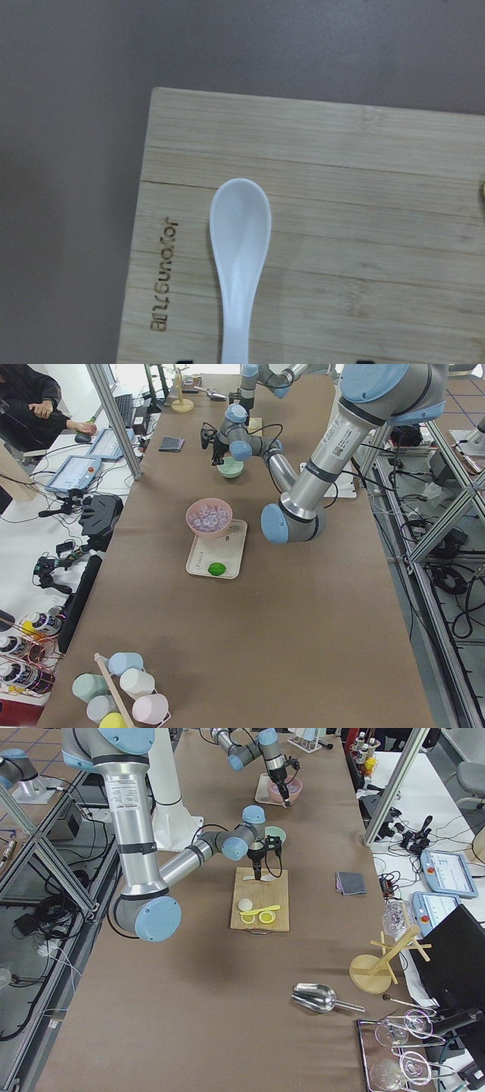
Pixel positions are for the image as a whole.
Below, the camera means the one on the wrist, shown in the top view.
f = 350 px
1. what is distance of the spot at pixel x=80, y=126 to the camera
Its depth is about 24.6 centimeters.
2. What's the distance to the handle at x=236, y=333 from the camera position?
Roughly 19.9 centimeters from the viewpoint.
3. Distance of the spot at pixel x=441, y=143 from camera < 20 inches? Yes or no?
Yes
